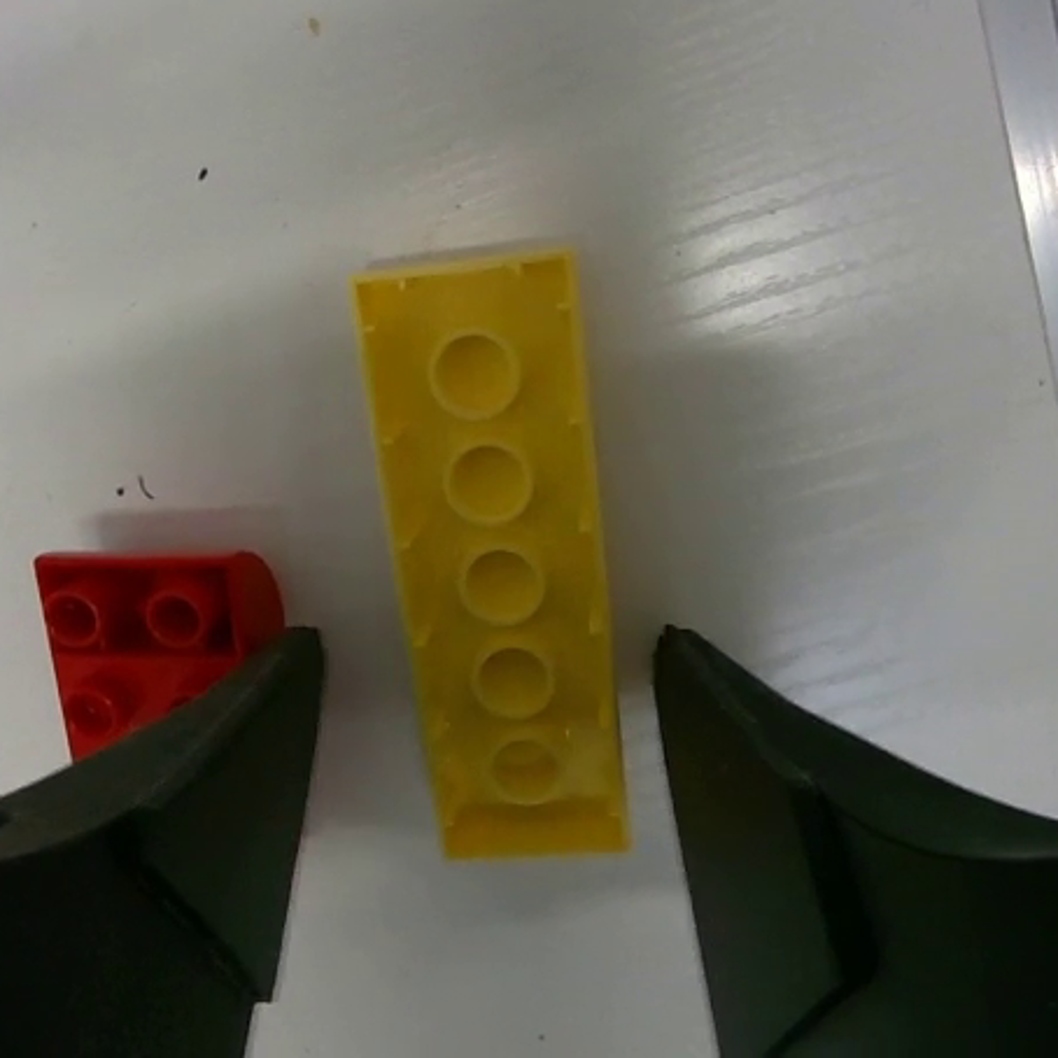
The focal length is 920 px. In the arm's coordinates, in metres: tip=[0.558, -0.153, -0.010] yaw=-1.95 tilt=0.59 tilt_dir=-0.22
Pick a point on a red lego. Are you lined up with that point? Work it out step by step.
Red lego: at (143, 628)
Going straight down, the gripper lands at: (486, 643)
Offset right in the picture ≈ -0.052 m
Offset up in the picture ≈ 0.005 m
Picture right, in the arm's axes = (cos(yaw), sin(yaw)) = (cos(-1.95), sin(-1.95)) = (-0.370, -0.929)
Picture up, in the arm's axes = (-sin(yaw), cos(yaw)) = (0.929, -0.370)
Move = offset right · picture right + offset up · picture up = -0.052 · (-0.370, -0.929) + 0.005 · (0.929, -0.370) = (0.024, 0.046) m
New position = tip + move = (0.558, -0.153) + (0.024, 0.046) = (0.582, -0.107) m
Distance to move = √(0.024² + 0.046²) = 0.052 m
Lined up (within 0.02 m)? 0.052 ≥ 0.02, so no
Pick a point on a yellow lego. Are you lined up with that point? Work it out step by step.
Yellow lego: at (474, 364)
Going straight down, the gripper lands at: (486, 643)
Offset right in the picture ≈ 0.000 m
Offset up in the picture ≈ 0.046 m
Picture right, in the arm's axes = (cos(yaw), sin(yaw)) = (cos(-1.95), sin(-1.95)) = (-0.370, -0.929)
Picture up, in the arm's axes = (-sin(yaw), cos(yaw)) = (0.929, -0.370)
Move = offset right · picture right + offset up · picture up = 0.000 · (-0.370, -0.929) + 0.046 · (0.929, -0.370) = (0.043, -0.017) m
New position = tip + move = (0.558, -0.153) + (0.043, -0.017) = (0.601, -0.170) m
Distance to move = √(0.043² + (-0.017)²) = 0.046 m
Lined up (within 0.02 m)? 0.046 ≥ 0.02, so no
